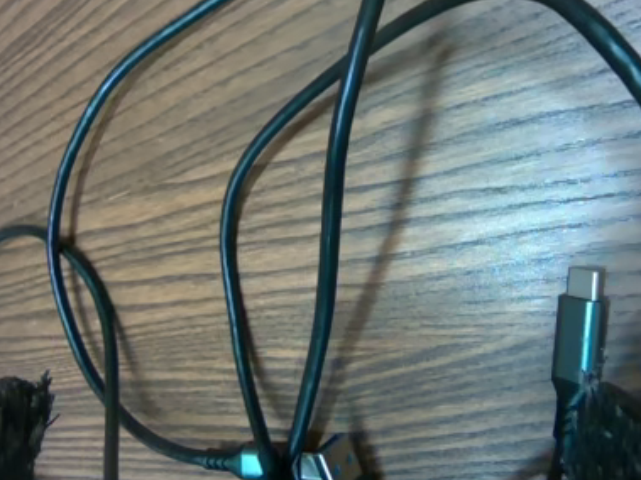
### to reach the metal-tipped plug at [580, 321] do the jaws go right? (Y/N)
Y

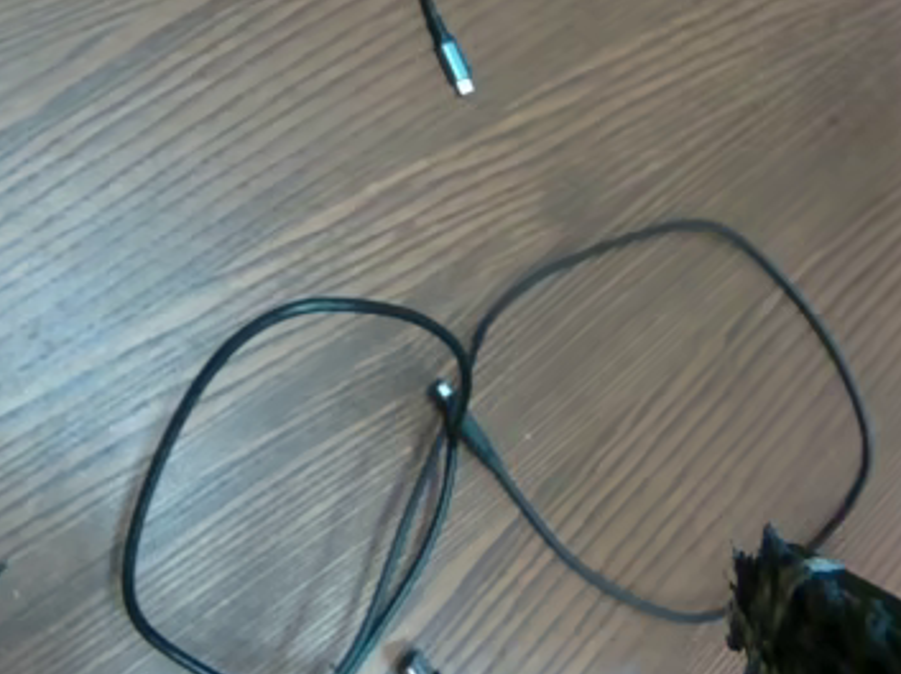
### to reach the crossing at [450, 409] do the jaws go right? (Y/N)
Y

